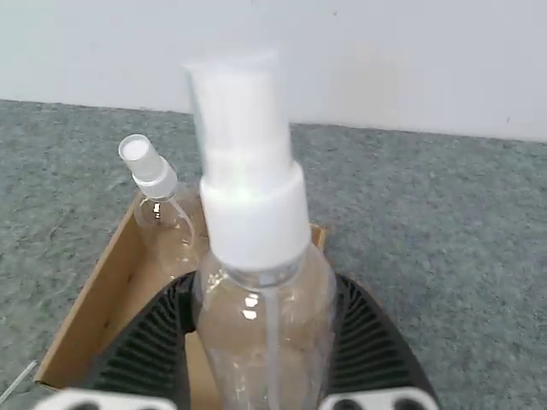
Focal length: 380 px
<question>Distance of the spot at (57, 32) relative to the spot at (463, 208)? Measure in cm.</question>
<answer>52.3</answer>
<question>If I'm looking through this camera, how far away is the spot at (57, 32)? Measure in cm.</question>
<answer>44.4</answer>
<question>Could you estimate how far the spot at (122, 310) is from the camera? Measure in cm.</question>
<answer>34.2</answer>
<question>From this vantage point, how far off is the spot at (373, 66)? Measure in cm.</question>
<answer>48.6</answer>
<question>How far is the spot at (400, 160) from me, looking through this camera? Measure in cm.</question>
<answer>51.6</answer>
